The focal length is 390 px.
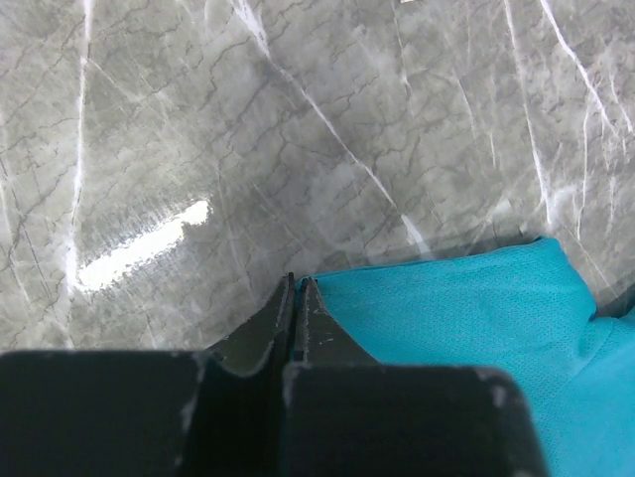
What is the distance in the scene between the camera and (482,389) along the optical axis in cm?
3.2

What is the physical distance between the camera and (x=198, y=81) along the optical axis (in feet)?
0.445

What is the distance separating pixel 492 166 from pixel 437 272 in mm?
50

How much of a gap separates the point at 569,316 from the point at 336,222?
4.21 inches

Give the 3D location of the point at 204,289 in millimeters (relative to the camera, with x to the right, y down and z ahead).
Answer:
(-42, 19, 148)

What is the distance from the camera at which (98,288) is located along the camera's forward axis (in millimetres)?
141

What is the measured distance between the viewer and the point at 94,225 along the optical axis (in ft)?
0.451

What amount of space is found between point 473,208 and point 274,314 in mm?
103

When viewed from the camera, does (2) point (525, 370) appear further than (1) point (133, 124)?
Yes

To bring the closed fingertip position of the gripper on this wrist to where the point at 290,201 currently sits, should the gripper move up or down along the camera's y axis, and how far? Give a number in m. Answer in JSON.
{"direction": "up", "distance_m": 0.033}

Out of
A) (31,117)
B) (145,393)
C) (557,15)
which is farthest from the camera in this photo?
(557,15)

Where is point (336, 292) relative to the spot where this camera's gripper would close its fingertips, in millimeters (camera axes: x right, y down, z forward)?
(14, 3, 5)

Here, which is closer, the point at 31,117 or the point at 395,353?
the point at 31,117

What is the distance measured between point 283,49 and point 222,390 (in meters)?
0.129

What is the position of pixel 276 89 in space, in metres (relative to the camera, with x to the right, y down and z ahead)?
(-0.014, -0.055, 0.141)

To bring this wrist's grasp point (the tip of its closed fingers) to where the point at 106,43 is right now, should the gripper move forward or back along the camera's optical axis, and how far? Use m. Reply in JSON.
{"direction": "back", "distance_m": 0.021}

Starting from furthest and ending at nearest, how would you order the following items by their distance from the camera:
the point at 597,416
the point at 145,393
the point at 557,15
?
the point at 597,416
the point at 557,15
the point at 145,393

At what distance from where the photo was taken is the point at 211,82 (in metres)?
0.136

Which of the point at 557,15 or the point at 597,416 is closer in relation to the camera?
the point at 557,15

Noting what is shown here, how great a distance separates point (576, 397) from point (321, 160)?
0.155 metres

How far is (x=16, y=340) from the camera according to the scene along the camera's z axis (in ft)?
0.457

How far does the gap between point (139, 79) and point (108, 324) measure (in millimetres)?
89

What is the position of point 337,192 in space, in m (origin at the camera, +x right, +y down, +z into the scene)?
(0.008, -0.019, 0.151)

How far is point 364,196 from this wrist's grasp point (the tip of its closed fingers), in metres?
0.043

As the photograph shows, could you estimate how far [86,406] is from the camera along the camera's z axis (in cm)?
3.1

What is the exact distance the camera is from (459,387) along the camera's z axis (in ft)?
0.105

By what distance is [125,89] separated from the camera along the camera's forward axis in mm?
132
